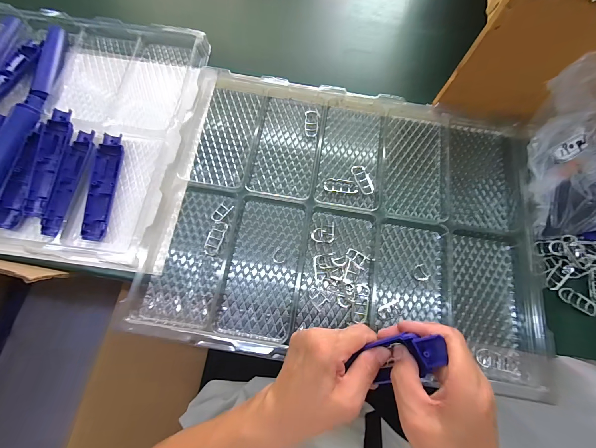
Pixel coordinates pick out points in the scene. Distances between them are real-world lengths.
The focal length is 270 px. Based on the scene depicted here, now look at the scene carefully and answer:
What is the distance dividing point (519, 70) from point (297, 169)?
35.2 cm

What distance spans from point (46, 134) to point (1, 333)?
20.81 inches

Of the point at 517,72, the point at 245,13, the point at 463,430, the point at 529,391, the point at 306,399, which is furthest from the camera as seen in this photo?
the point at 245,13

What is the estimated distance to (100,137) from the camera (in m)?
0.426

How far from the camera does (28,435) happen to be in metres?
0.638

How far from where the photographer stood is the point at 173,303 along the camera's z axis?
37.1 centimetres

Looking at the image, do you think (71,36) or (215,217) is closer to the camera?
(215,217)

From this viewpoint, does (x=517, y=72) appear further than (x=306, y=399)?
Yes

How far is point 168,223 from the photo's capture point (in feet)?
1.310

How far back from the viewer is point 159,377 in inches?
18.45

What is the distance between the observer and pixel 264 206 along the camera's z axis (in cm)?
41.9

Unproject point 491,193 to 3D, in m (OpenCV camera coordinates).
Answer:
(0.313, -0.050, 0.439)

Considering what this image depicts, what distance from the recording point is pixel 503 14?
328 millimetres

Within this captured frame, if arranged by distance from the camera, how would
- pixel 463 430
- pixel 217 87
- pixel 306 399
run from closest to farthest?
pixel 463 430, pixel 306 399, pixel 217 87

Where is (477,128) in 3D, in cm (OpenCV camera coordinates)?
(31.8, -16.8, 47.8)

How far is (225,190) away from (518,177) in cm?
46.8

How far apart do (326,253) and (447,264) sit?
17.9 cm

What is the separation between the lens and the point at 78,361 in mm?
716

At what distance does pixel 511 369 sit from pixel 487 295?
3.71 inches

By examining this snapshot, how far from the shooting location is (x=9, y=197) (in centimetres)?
39.0

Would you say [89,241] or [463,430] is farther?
[89,241]

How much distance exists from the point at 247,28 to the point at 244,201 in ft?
2.021

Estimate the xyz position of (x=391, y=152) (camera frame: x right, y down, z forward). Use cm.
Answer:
(15.8, -12.0, 45.7)
